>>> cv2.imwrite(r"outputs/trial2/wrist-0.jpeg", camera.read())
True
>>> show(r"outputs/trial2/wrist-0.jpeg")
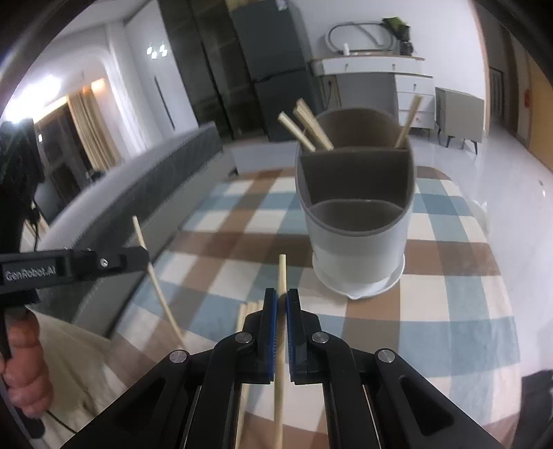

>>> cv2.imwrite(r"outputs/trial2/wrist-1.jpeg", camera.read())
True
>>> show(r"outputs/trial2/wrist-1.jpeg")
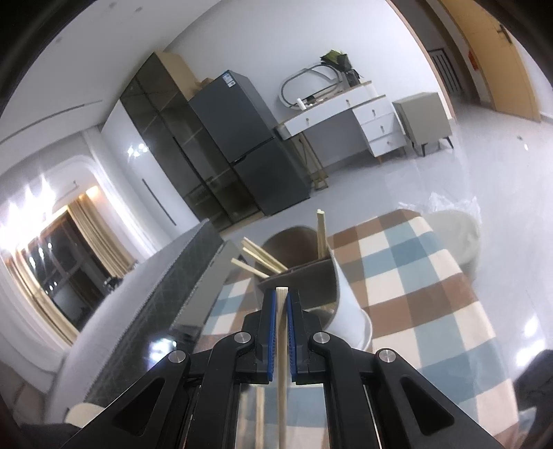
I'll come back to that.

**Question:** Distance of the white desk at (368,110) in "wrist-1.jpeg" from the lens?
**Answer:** 138.5 cm

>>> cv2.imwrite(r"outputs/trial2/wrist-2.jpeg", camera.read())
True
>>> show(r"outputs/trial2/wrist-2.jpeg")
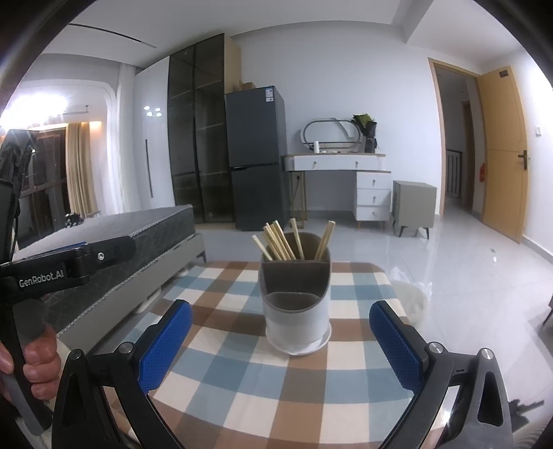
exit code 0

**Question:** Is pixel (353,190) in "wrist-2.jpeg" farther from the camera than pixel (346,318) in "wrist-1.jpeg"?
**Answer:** yep

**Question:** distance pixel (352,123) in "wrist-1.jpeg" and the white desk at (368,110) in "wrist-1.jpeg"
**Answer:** 50.0 cm

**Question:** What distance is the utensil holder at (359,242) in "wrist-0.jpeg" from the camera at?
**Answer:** 16.1 cm

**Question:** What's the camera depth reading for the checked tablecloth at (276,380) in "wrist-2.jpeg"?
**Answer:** 26.8 cm

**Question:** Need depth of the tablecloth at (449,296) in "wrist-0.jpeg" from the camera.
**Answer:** 18.5 cm

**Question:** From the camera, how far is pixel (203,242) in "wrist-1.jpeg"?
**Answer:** 116.3 cm

